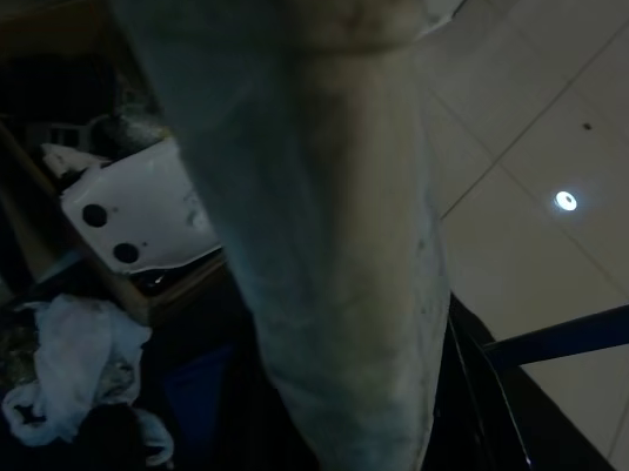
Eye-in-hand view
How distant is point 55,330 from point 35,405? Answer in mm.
Around 81mm.
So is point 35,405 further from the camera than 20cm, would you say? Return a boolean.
True
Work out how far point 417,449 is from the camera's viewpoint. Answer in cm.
I'd estimate 6.8cm.
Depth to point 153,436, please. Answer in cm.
Depth: 60.6cm.
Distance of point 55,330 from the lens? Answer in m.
Estimated at 0.536m.
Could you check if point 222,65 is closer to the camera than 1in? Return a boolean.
False
